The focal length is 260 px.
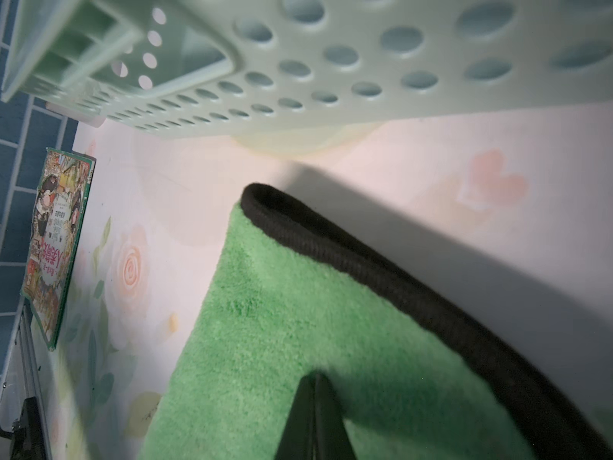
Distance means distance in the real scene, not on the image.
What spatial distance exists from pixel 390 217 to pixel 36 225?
550 millimetres

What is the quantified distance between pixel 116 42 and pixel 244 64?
0.033m

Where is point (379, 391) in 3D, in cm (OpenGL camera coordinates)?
(2.1, -4.4, -7.5)

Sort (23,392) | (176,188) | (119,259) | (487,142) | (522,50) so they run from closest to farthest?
(522,50) < (487,142) < (176,188) < (119,259) < (23,392)

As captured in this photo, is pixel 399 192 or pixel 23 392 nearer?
pixel 399 192

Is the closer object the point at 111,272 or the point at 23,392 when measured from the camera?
the point at 111,272

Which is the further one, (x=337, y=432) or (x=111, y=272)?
(x=111, y=272)

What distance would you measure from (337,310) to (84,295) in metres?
0.321

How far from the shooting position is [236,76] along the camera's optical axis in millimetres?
78

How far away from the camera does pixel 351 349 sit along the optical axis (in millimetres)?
80

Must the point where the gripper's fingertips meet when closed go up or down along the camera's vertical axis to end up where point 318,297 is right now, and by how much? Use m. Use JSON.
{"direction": "up", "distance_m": 0.031}

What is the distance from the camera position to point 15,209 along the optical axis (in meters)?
0.415

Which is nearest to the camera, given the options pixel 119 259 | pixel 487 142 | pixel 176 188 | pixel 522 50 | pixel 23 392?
pixel 522 50

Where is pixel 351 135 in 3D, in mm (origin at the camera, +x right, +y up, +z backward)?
(18, 35, -103)

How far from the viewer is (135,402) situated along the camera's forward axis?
0.182 meters

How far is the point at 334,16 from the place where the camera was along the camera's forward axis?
51 mm

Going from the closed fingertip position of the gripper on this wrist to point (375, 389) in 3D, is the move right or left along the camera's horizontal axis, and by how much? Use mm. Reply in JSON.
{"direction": "right", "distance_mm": 20}

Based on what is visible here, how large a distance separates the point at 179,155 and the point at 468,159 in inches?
7.12

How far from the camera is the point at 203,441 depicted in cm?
10.7

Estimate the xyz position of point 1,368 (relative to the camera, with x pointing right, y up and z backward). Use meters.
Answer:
(-0.559, -0.236, -0.463)

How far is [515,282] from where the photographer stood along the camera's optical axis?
0.224 feet

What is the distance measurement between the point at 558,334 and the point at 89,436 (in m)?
0.335

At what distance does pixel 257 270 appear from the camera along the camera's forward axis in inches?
4.06

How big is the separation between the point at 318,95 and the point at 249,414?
4.31 inches

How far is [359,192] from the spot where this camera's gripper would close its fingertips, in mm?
69

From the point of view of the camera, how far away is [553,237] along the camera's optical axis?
0.065 meters

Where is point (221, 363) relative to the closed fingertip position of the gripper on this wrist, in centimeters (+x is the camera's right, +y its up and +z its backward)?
(-3.6, 0.1, -1.3)
